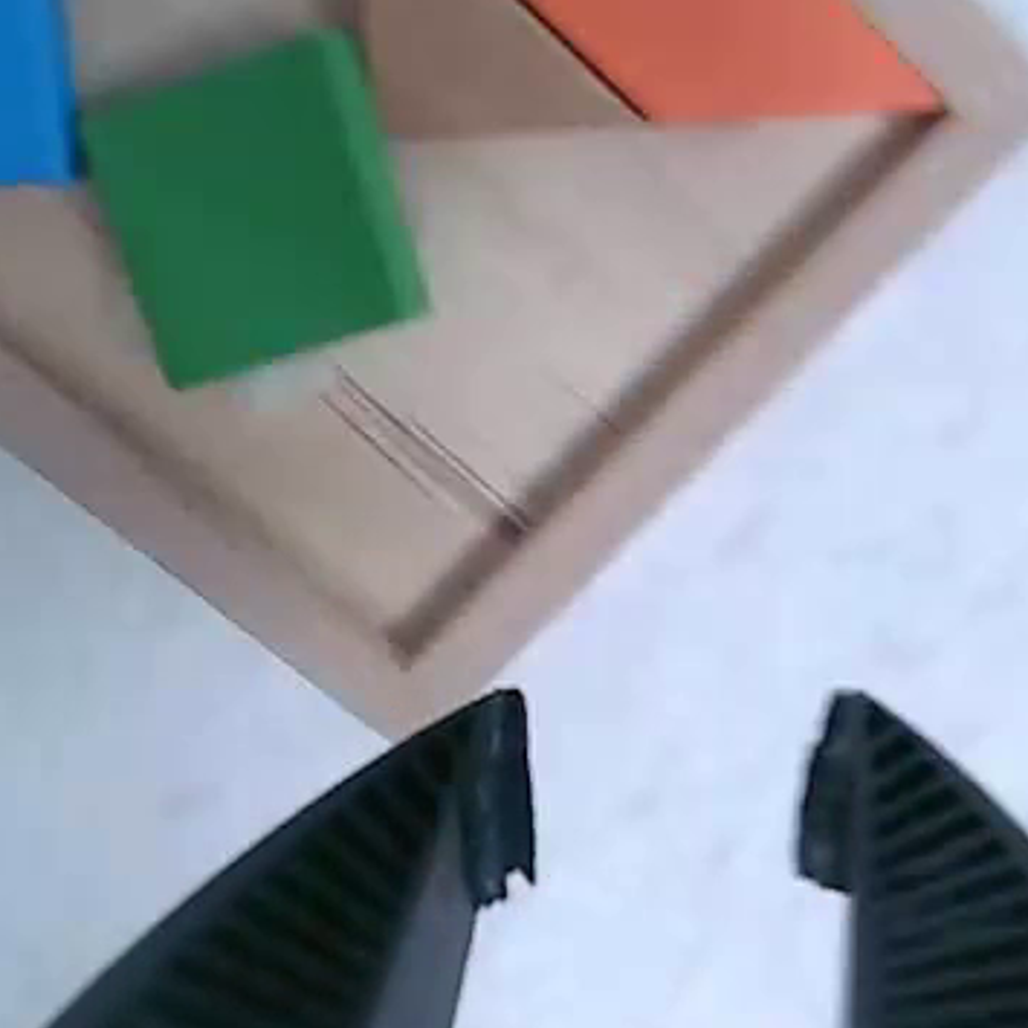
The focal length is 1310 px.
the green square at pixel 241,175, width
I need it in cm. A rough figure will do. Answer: 4
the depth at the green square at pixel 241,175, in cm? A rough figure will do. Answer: 17
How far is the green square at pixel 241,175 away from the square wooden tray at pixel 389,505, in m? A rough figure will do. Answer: 0.05
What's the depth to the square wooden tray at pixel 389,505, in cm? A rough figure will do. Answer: 19
